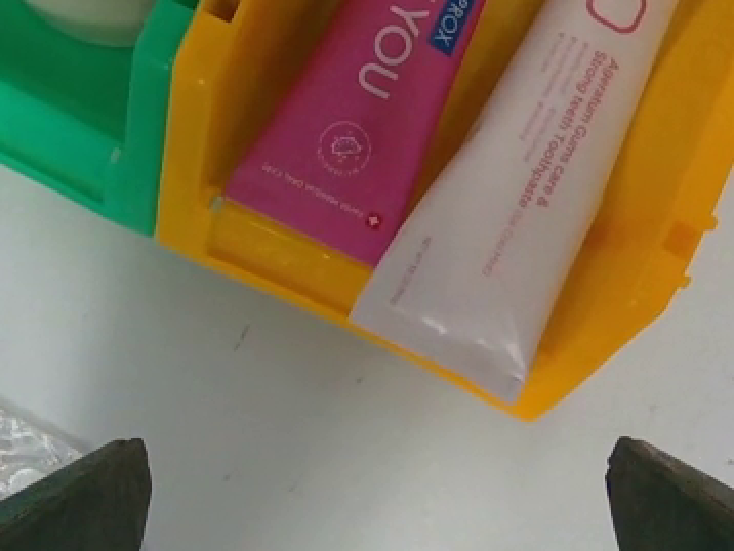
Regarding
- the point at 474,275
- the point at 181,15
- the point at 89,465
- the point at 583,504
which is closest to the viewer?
the point at 89,465

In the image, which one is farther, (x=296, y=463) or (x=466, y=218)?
(x=296, y=463)

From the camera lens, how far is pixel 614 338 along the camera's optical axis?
7.49 inches

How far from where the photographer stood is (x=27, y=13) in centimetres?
25.8

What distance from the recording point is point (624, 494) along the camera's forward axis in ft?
0.457

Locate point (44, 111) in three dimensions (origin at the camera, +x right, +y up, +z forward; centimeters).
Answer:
(-8.5, 4.3, 21.7)

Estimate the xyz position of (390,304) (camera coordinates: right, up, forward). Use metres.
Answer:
(0.006, -0.007, 0.203)

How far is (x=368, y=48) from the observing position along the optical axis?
0.212m

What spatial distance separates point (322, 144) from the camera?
0.210 metres

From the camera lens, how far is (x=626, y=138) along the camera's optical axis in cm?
22.2

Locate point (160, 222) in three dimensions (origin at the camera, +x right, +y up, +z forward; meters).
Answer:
(-0.055, 0.014, 0.218)

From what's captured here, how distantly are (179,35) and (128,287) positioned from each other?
0.338ft

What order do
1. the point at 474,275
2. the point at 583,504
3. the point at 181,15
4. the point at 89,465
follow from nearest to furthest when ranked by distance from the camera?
1. the point at 89,465
2. the point at 181,15
3. the point at 474,275
4. the point at 583,504

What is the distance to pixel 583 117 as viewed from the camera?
0.208 metres

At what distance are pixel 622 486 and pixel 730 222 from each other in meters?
0.146

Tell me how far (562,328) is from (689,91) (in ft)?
0.213

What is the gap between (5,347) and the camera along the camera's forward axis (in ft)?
0.853

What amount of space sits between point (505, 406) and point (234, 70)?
112mm

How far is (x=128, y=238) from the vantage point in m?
0.260

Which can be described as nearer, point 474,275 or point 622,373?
point 474,275

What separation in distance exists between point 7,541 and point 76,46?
0.199 meters

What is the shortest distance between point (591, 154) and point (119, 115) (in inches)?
5.63
